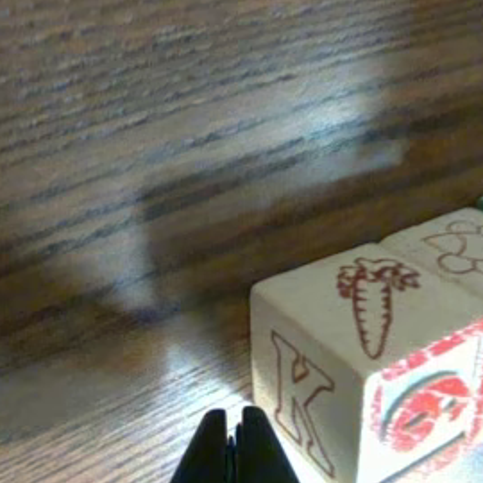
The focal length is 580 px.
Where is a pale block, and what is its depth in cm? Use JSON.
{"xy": [374, 338], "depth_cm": 9.1}
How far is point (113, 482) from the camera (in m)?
0.106
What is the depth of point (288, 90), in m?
0.097
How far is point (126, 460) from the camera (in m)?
0.106
